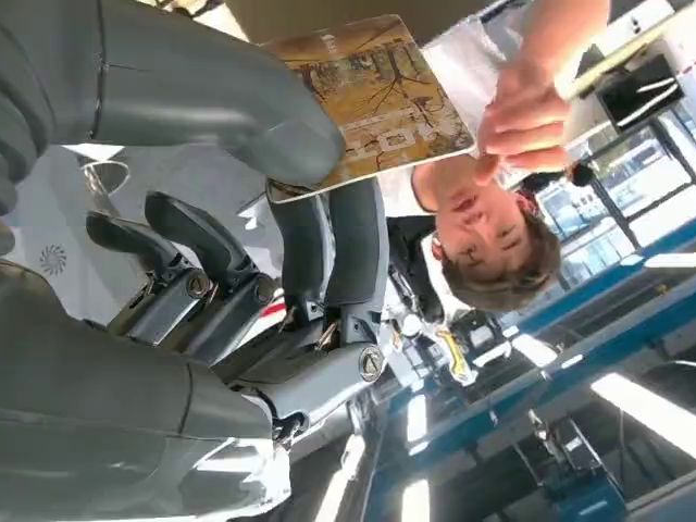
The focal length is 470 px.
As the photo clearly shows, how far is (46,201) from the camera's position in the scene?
138.7 centimetres

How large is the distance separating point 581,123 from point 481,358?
167.3cm

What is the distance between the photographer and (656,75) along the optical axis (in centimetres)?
274.6

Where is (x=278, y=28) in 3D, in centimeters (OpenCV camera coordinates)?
(-5.3, -17.6, 35.6)

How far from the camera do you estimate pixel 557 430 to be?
83.22 inches

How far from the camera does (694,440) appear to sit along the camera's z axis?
7.568ft

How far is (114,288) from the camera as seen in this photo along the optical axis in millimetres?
1364

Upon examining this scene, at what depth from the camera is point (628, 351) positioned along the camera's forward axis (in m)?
3.85

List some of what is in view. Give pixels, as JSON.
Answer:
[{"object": "card", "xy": [370, 98]}]

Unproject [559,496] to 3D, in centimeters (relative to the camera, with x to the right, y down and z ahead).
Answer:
(88.5, 98.7, 196.6)

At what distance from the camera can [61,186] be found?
4.708 feet

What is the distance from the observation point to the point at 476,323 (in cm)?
222.8
